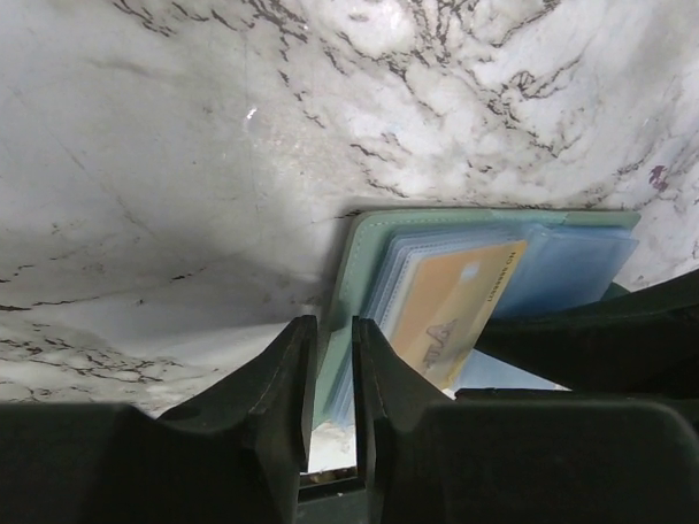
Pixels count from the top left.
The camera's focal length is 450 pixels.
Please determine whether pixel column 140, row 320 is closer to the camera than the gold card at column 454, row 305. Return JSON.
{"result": true}
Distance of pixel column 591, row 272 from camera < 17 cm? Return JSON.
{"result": false}
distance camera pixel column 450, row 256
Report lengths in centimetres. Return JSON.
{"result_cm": 15.1}
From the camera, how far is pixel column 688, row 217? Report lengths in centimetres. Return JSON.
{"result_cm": 25.2}
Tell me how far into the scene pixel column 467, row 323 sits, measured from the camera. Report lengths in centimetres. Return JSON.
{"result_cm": 18.2}
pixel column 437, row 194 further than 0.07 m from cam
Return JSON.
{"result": true}
